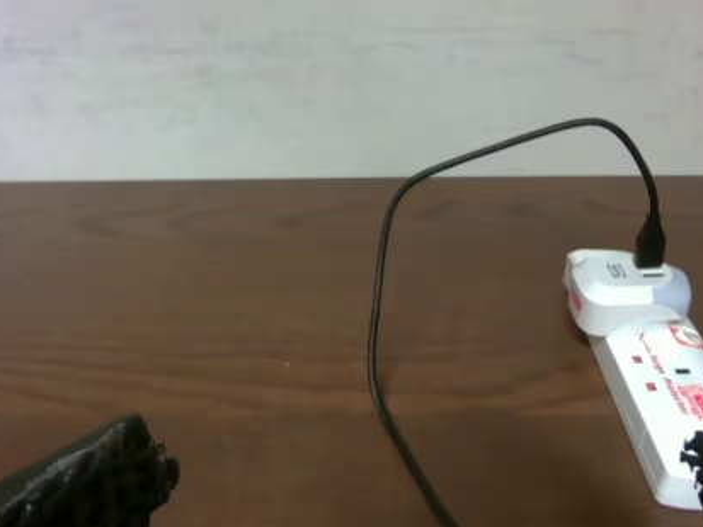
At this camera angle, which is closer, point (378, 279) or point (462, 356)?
point (462, 356)

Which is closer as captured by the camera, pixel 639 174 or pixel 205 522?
pixel 205 522

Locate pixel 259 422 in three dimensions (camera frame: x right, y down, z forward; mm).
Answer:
(-51, 90, 321)

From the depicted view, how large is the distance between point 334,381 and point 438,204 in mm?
252

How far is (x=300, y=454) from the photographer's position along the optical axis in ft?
0.98

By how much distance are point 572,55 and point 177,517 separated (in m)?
0.51

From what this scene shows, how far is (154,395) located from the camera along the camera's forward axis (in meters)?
0.35

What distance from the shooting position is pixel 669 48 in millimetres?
512

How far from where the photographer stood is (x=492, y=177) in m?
0.58

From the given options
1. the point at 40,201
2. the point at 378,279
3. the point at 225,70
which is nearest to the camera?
the point at 378,279

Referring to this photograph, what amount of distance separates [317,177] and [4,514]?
0.57 metres

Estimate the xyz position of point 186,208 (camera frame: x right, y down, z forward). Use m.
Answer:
(-0.164, -0.056, 0.581)

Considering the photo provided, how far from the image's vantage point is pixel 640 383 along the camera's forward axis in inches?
11.25

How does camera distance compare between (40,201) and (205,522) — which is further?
(40,201)

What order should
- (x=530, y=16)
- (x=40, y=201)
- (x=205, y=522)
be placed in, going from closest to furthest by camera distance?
(x=205, y=522) < (x=530, y=16) < (x=40, y=201)

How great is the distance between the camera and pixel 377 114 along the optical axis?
1.910 ft

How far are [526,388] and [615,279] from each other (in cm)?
8.6

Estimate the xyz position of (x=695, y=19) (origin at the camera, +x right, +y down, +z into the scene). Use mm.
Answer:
(334, -238, 496)

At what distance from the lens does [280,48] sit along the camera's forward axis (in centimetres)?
56.0

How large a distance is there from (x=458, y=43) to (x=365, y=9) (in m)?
0.10

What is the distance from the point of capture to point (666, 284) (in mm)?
312

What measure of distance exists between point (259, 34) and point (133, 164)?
20.7 cm

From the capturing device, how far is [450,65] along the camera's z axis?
54.8cm
